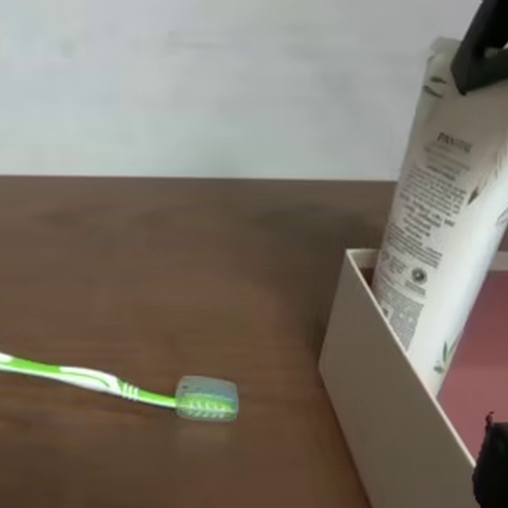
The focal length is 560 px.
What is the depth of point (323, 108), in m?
0.60
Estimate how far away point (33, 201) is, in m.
0.55
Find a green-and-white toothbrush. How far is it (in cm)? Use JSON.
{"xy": [205, 402], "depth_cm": 31.9}
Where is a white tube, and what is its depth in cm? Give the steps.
Position in the image: (479, 131)
Edge pixels: (397, 185), (503, 230)
Apparent span = sqrt((503 - 397)^2 + (230 - 185)^2) = 115 px
Real span: about 5.2 cm
Depth = focal length * real span / apparent span = 560 * 5.2 / 115 = 25.3 cm
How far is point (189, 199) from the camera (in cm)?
57.9
